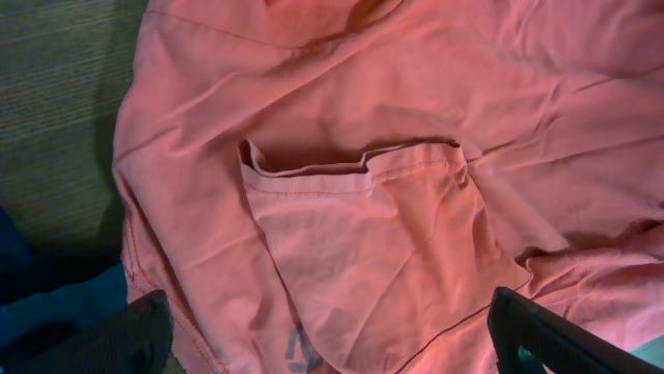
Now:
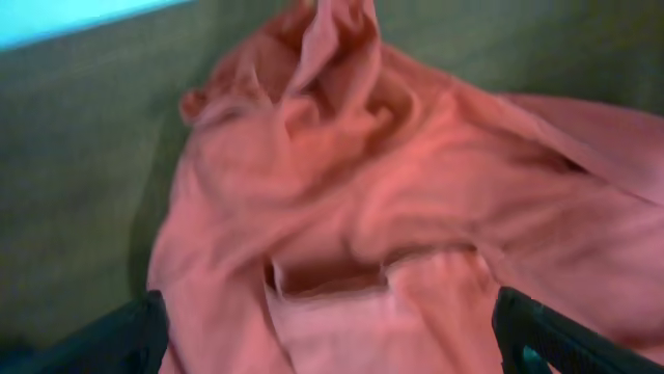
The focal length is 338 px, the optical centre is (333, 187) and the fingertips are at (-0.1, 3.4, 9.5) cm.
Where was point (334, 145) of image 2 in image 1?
[315, 17]
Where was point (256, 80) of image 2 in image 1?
out of view
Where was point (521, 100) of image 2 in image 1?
out of view
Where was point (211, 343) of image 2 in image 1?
[184, 218]
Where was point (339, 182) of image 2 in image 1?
[319, 55]
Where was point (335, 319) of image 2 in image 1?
[311, 200]
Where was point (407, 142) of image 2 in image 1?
[393, 22]
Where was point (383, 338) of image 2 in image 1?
[358, 224]
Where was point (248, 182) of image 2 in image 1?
[219, 47]
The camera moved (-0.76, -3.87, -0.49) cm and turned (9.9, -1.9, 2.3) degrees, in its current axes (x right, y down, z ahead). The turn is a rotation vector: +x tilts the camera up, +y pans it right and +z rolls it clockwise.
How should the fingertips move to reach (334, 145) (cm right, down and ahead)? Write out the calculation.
Match in image 1: (315, 17)
Lens distortion: small
Without the rotation = (315, 17) rotated by (-9.9, 1.9, -2.3) degrees = (322, 86)
Parallax in y = 86 − 145 = -59 px
Pixels from centre = 86 − 187 = -101 px
Depth = (focal length × move down − pixels from centre × move ahead) / parallax = (338 × (-3.87) − (-101) × (-0.49)) / (-59) = (-1308.06 − 49.49) / (-59) = -1357.55 / (-59) = 23.0 cm
Right of the camera = (x − centre x) × depth / focal length = (334 − 333) × 23.0 / 338 = 0.1 cm
Down from the camera = (y − centre y) × depth / focal length = (145 − 187) × 23.0 / 338 = -2.9 cm
Offset = (right, down, depth) − fingertips = (0.1, -2.9, 23.0) − (-0.1, 3.4, 9.5) = (0.2, -6.3, 13.5) cm
Between the fingers? no
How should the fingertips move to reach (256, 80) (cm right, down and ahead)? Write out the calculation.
Match in image 1: out of view, so can't triangulate
Depth by eye ≈ 20.5 cm
Right of the camera = (x − centre x) × depth / focal length = (256 − 333) × 20.5 / 338 = -4.7 cm
Down from the camera = (y − centre y) × depth / focal length = (80 − 187) × 20.5 / 338 = -6.5 cm
Offset = (right, down, depth) − fingertips = (-4.7, -6.5, 20.5) − (-0.1, 3.4, 9.5) = (-4.6, -9.9, 11.0) cm
Between the fingers? no
